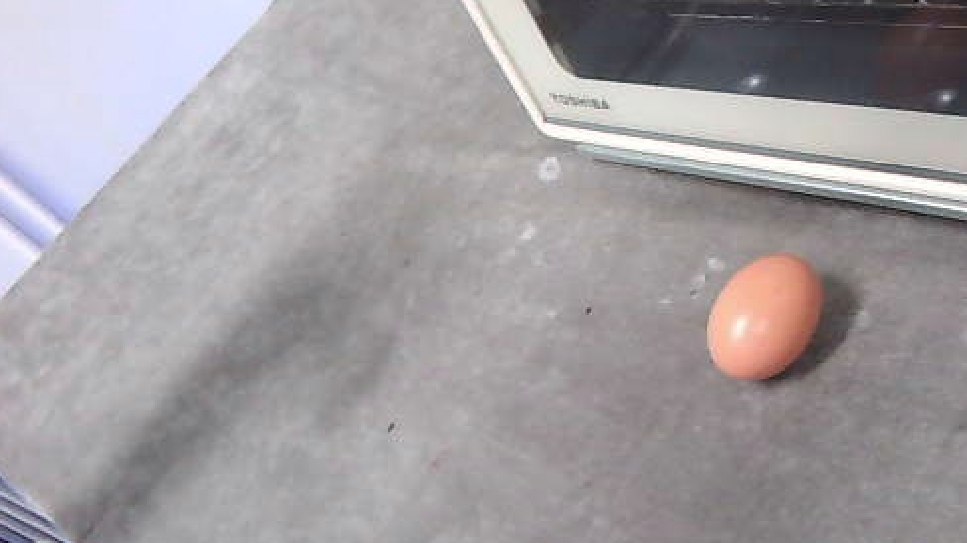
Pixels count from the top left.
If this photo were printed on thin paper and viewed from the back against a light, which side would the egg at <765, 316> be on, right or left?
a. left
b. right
a. left
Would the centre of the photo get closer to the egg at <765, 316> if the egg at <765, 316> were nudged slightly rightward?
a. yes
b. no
b. no
